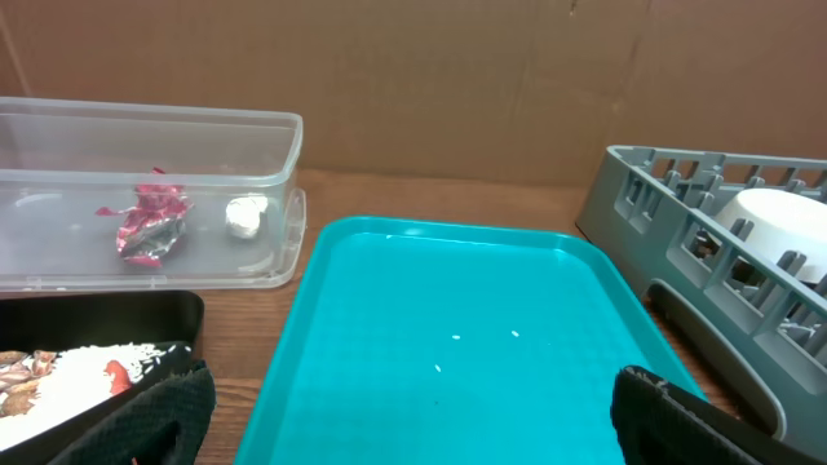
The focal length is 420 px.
Operator: left or right to line up w/ the black tray at x=49, y=323? Return JSON.
Robot: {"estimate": "left"}
Operator: Would a 12 inches advance of the TCP along its approach vector fall short of the black tray at x=49, y=323? Return JSON.
Robot: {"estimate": false}
Operator: How far in front of the end effector tip, along its axis, is the grey dish rack at x=751, y=318 in inches? Return JSON.
Robot: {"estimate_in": 6.9}
Operator: Where is the grey dish rack at x=751, y=318 left-right relative to the gripper fingers, and how far in inches? Return JSON. Use signs: + is right.
Robot: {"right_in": 9.7}
